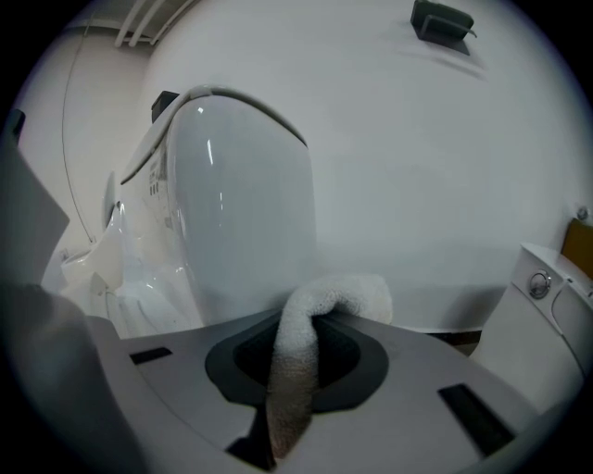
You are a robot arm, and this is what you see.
Let me know the depth of the point at x=381, y=262. Answer: about 14.1 inches
What's the camera depth reading for the point at x=300, y=326? Answer: about 3.2 inches
the camera and the cloth less than 2.1 inches apart? Answer: no
